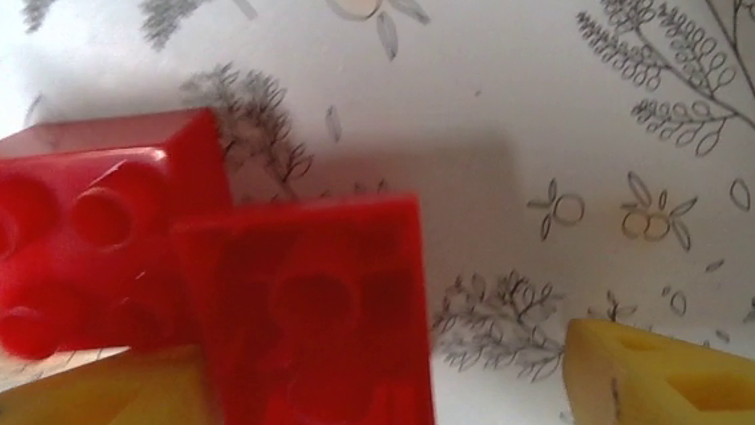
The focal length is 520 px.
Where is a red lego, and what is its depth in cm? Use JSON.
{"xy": [307, 291], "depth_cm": 6.7}
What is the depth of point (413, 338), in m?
0.073
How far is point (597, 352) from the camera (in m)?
0.079
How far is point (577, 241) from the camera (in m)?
0.094
